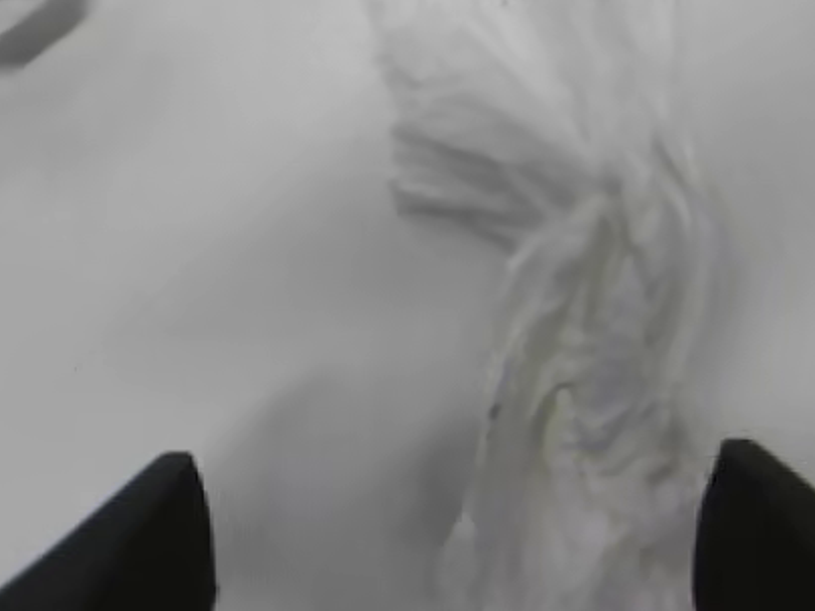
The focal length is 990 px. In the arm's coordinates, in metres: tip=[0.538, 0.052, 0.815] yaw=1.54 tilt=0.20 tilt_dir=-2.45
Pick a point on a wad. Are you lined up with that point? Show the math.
Wad: at (573, 462)
Spot straight below the gripper: (475, 452)
Gap right in the image ≈ 0.015 m
Gap up in the image ≈ -0.003 m
Image right, in the arm's axes = (cos(yaw), sin(yaw)) = (cos(1.54), sin(1.54)) = (0.031, 1.000)
Image up, in the arm's axes = (-sin(yaw), cos(yaw)) = (-1.000, 0.031)
Move = gap right × image right + gap up × image up = 0.015 × (0.031, 1.000) + (-0.003) × (-1.000, 0.031) = (0.003, 0.015) m
Target = tip + move = (0.538, 0.052) + (0.003, 0.015) = (0.541, 0.067) m
Distance to move = √(0.003² + 0.015²) = 0.015 m
Lined up (within 0.02 m)? 0.015 < 0.02, so yes
